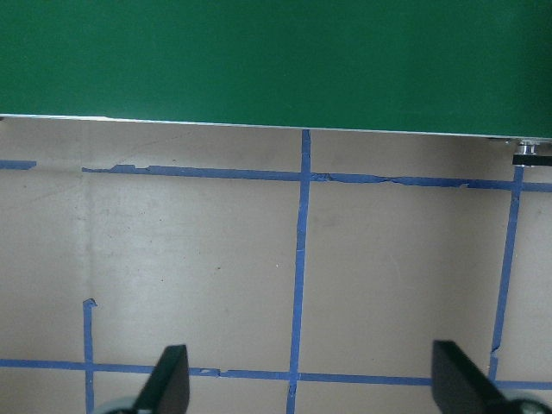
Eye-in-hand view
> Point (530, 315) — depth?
The camera is 467 millimetres from point (530, 315).
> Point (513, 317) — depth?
The camera is 468 millimetres from point (513, 317).
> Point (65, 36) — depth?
The camera is 361 millimetres from point (65, 36).
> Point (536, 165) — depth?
The camera is 401 millimetres from point (536, 165).
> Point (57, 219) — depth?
The camera is 458 millimetres from point (57, 219).
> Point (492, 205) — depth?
The camera is 451 millimetres from point (492, 205).
